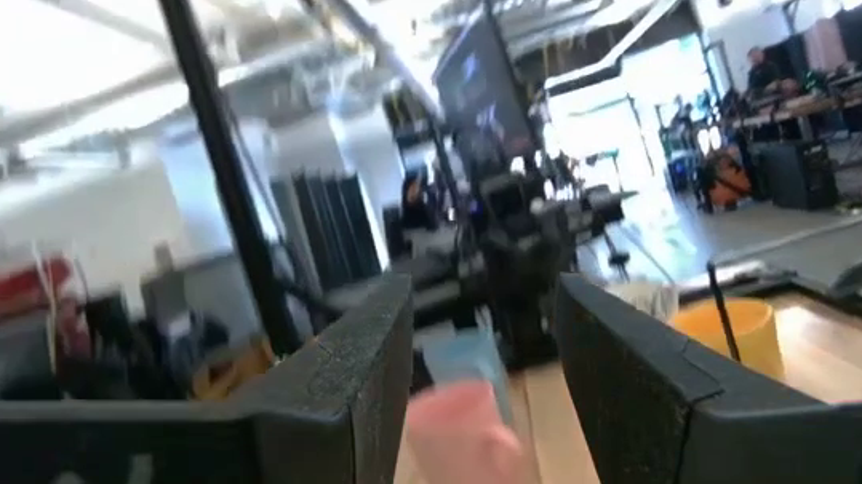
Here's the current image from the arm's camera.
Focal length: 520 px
distance camera the pink mug
A rough figure will do. Say it as you would aloud.
Answer:
forty-three centimetres
In the wrist-mounted camera's frame, is an up or a down shift needed to point at the pink mug?
Answer:
down
